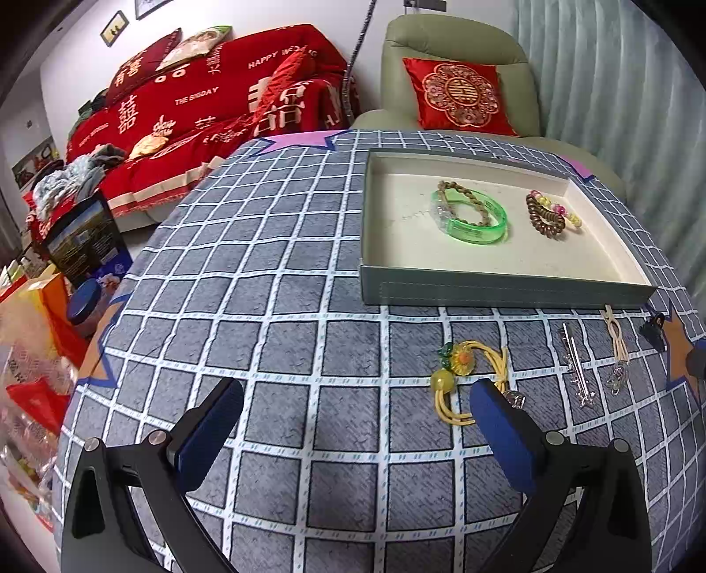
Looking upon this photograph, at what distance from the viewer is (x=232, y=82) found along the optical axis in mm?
1014

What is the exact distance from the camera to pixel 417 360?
0.509ft

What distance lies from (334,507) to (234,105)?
5.432 ft

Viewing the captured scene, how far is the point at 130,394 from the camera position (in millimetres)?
139

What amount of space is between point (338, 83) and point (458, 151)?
98.8cm

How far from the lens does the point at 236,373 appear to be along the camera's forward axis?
153 millimetres

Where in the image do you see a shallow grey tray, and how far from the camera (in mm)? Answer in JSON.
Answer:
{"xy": [503, 293], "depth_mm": 161}

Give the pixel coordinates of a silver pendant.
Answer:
[618,353]

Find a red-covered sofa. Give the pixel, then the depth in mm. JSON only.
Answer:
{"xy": [199, 115], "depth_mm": 1093}

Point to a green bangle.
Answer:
[475, 223]

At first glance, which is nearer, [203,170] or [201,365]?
[201,365]

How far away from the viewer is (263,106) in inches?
32.02

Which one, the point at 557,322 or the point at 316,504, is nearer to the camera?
the point at 316,504

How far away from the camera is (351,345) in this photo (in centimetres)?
16.4

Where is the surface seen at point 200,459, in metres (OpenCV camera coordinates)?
(-0.048, 0.049, 0.064)

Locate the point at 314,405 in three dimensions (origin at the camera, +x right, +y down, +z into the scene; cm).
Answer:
(-2.3, 5.7, 14.1)

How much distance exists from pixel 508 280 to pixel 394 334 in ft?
0.263

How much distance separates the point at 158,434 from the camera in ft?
0.197

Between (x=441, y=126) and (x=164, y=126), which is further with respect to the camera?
(x=164, y=126)

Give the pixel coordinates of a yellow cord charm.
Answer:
(463,370)

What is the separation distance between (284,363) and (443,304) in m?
0.108

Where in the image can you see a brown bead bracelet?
(541, 216)

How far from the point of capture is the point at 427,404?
5.43 inches
